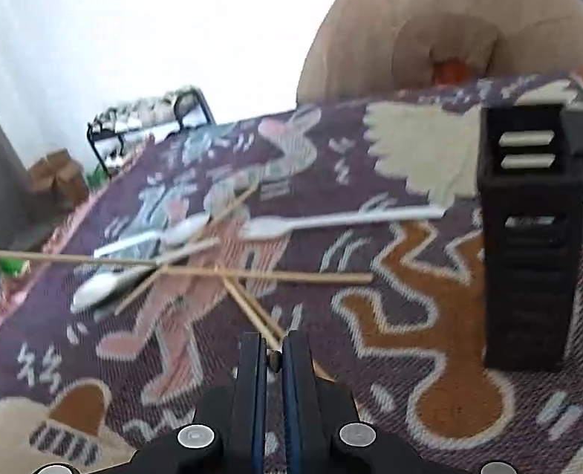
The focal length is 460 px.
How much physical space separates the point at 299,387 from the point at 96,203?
57.8 centimetres

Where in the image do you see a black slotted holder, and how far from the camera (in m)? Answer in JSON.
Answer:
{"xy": [529, 254], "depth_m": 0.175}

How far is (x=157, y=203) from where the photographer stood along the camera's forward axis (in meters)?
0.538

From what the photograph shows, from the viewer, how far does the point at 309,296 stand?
328mm

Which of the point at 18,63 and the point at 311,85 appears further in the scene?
the point at 18,63

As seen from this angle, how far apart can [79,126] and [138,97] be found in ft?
1.730

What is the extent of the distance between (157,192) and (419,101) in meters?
0.348

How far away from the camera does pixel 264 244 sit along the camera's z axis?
1.305 ft

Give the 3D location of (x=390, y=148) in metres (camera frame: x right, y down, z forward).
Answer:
(0.103, -0.092, 0.464)

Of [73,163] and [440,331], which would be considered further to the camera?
[73,163]

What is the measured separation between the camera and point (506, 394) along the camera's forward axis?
214 millimetres

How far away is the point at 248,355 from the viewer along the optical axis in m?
0.107

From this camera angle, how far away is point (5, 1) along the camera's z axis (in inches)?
77.51

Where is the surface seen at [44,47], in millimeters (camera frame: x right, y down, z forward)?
(-1364, -1059, 2124)

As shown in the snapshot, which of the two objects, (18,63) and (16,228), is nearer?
(18,63)

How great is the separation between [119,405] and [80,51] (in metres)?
2.328

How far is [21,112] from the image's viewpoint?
97.89 inches

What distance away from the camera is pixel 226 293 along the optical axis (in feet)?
1.178
